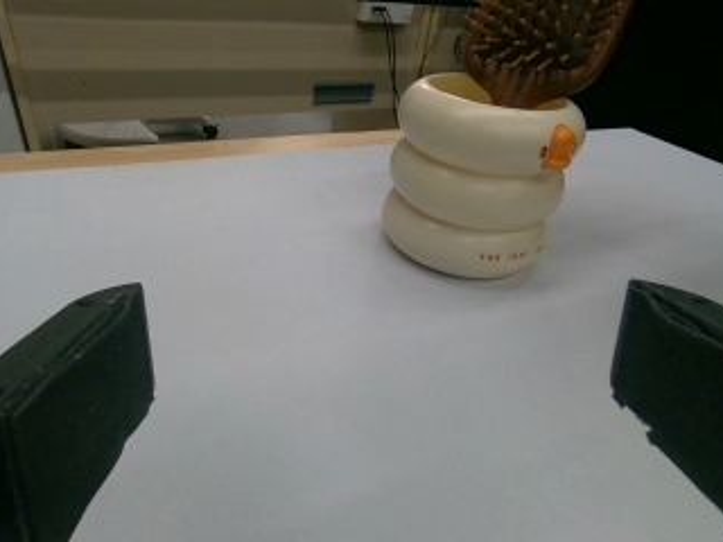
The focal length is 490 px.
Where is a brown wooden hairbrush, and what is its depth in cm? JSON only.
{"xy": [541, 41], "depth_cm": 26.0}
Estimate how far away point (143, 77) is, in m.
1.299
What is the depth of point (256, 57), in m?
1.390
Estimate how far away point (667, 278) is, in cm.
31.4
